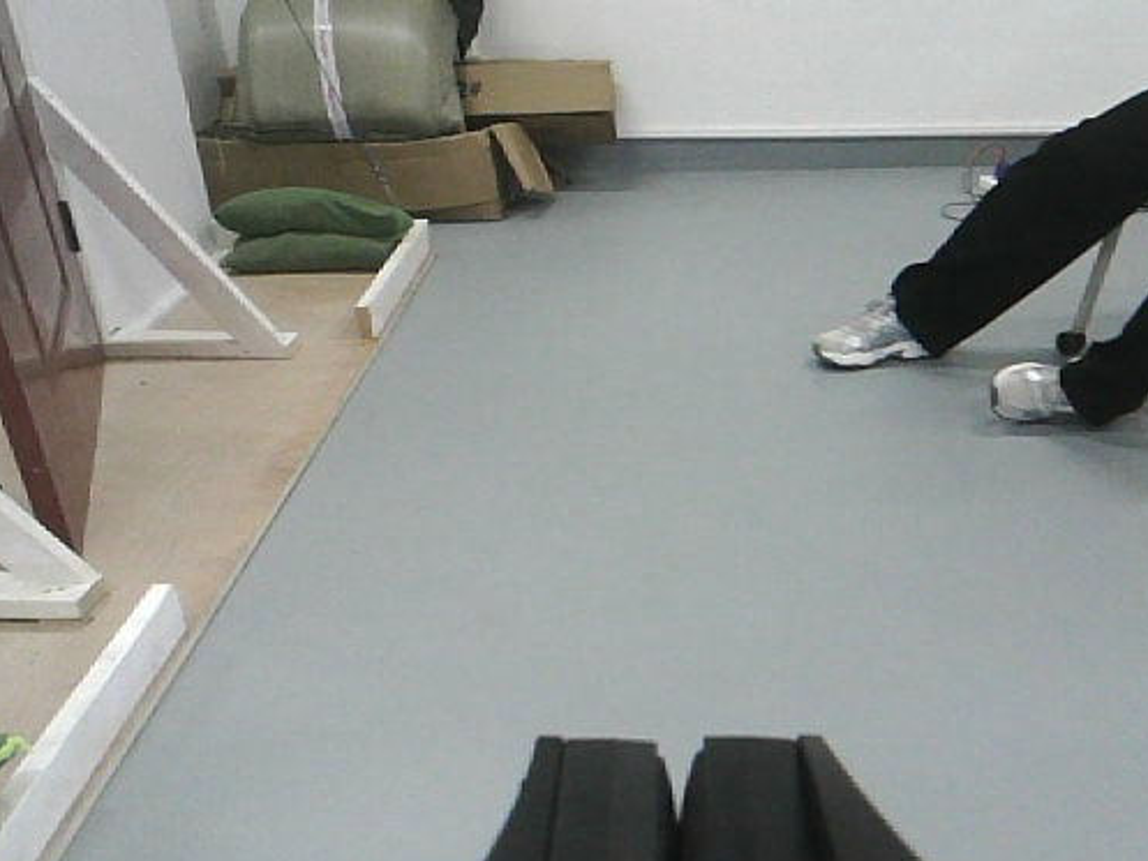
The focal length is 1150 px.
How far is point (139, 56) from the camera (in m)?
2.624
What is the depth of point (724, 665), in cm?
158.3
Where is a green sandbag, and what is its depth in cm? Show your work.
Pixel: (259, 213)
Endpoints: (215, 211), (405, 214)
Apparent size = √((405 - 215)² + (214 - 211)²) = 190 px
Actual size ≈ 47.3 cm
Depth = focal length · actual size / apparent size = 1150 · 47.3 / 190 = 286.3 cm
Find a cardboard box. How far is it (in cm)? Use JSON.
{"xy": [564, 102], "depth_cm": 345.1}
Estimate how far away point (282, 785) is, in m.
1.392
